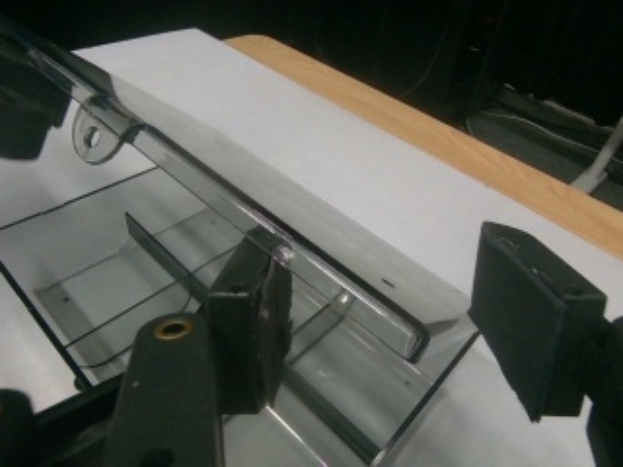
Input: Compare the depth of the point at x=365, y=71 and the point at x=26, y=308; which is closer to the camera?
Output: The point at x=26, y=308
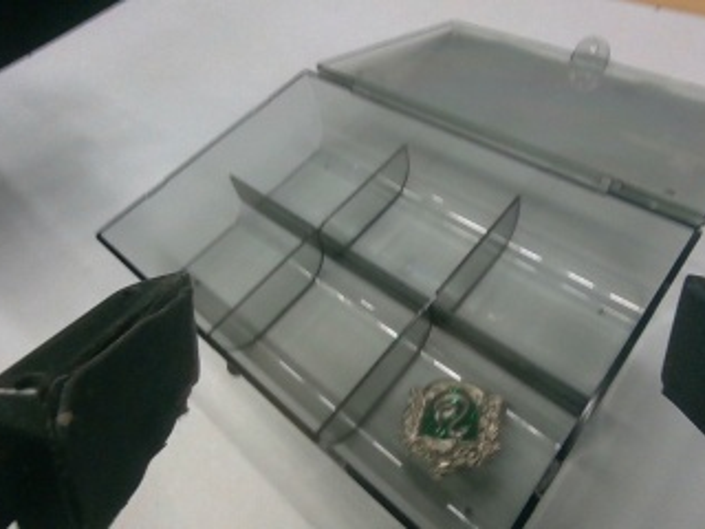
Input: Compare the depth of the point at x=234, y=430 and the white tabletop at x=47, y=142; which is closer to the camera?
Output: The point at x=234, y=430
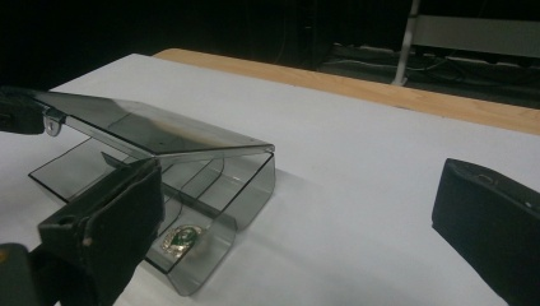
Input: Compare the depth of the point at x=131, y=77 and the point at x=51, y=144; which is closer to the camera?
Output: The point at x=51, y=144
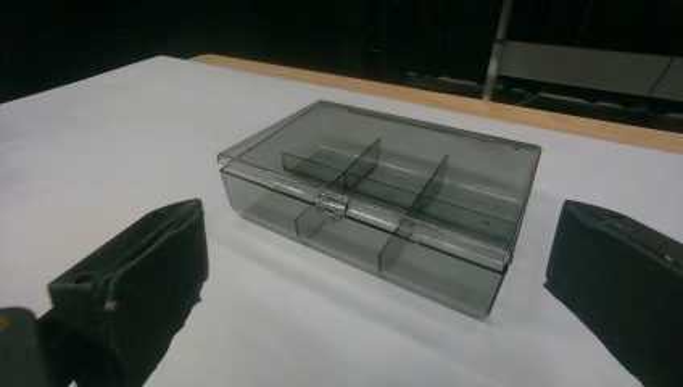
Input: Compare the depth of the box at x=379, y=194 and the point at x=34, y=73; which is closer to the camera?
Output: The box at x=379, y=194
